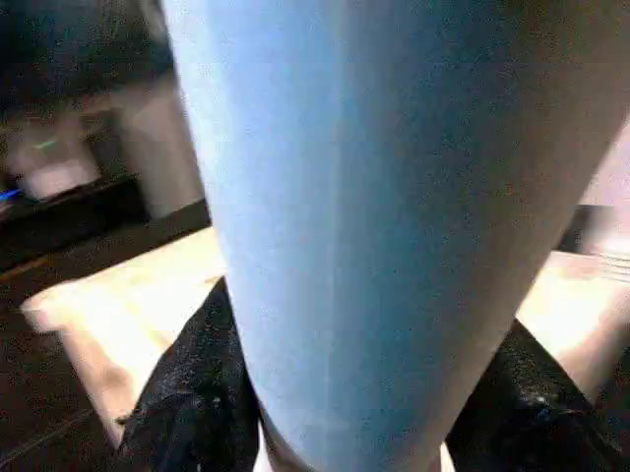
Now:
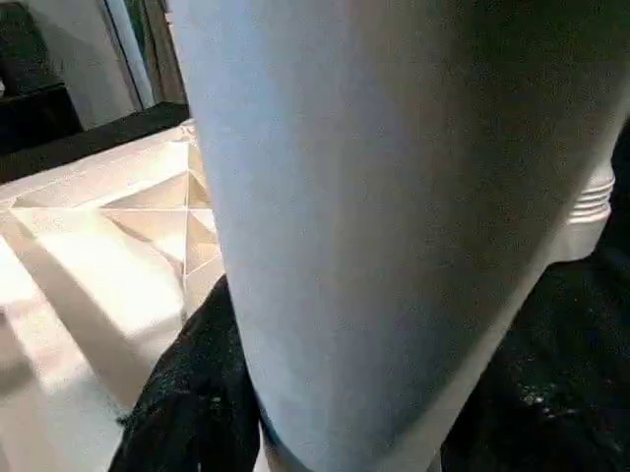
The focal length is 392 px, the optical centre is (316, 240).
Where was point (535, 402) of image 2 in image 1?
on the gripper
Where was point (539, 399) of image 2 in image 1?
on the gripper
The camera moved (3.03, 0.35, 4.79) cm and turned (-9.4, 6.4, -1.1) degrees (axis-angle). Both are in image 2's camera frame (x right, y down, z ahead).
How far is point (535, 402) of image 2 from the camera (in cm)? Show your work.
In image 1: it moves with the camera, so can't triangulate
Depth by eye: about 6.6 cm
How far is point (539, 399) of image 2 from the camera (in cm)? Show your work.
In image 1: it moves with the camera, so can't triangulate
Depth by eye: about 6.7 cm
